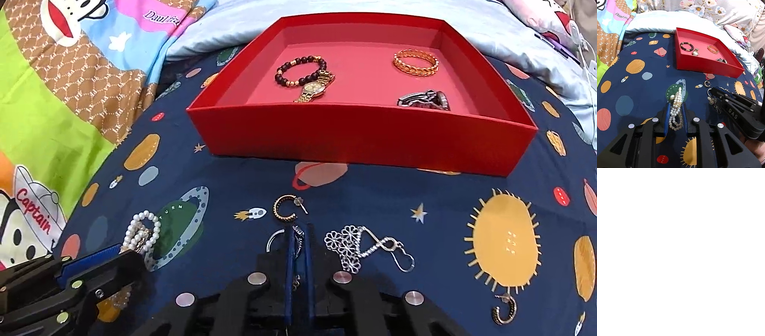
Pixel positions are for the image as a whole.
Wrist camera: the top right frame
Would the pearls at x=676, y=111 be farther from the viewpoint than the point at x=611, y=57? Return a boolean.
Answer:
False
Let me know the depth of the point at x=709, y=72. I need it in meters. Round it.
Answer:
About 0.22 m.
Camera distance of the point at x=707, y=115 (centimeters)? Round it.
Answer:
About 15 cm.
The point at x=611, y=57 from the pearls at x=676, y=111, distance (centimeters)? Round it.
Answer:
About 29 cm.
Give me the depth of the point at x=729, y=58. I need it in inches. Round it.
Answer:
About 11 in.
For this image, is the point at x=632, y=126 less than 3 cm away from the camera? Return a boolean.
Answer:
False
